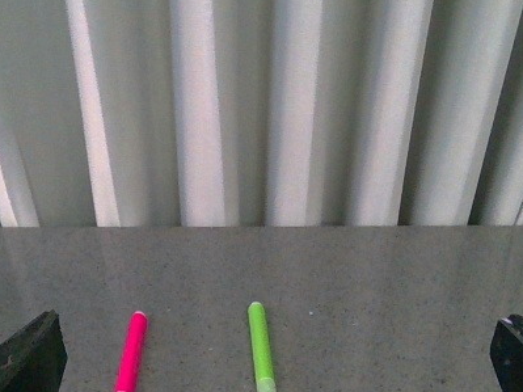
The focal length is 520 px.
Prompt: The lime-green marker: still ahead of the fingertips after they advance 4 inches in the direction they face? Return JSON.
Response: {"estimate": true}

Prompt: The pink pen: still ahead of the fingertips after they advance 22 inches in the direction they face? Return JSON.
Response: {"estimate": false}

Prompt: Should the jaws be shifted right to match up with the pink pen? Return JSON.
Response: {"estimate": false}

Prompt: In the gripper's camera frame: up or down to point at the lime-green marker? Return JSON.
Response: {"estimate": "down"}

